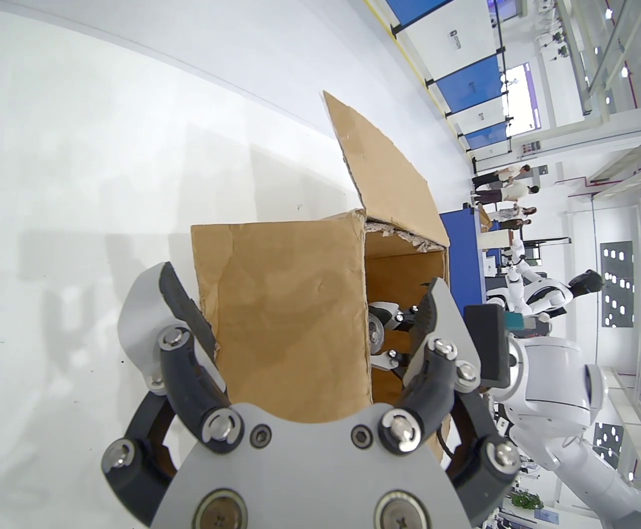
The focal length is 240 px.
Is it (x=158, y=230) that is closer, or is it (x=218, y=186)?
(x=158, y=230)

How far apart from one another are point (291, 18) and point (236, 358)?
2064 millimetres

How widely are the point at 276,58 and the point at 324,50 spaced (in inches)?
24.35

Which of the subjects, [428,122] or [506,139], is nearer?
[428,122]

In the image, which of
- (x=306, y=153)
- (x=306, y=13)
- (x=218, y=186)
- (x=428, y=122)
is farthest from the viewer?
(x=428, y=122)

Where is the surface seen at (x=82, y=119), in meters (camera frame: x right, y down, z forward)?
(-0.180, -0.119, 0.172)

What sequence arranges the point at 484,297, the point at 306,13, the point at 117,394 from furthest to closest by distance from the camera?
the point at 306,13 → the point at 484,297 → the point at 117,394

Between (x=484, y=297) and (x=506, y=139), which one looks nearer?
(x=484, y=297)

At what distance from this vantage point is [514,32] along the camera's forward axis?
4.090m

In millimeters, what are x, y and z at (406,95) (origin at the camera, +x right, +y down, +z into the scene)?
(1201, -2217, 2928)

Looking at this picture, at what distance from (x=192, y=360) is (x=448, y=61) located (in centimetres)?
483.0

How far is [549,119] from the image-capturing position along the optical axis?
4739mm

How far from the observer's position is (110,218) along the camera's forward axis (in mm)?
186

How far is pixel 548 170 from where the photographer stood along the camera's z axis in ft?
17.940

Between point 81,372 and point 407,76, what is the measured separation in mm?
4115

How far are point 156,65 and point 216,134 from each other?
0.257ft

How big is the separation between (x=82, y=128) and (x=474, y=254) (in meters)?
1.265

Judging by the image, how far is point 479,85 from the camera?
369.4cm

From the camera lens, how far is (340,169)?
463 mm

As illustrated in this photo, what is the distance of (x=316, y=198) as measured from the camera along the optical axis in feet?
1.305

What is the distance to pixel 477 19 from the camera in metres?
2.536

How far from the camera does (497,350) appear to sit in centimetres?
18.6

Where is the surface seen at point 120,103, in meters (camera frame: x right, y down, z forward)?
(-0.165, -0.144, 0.193)
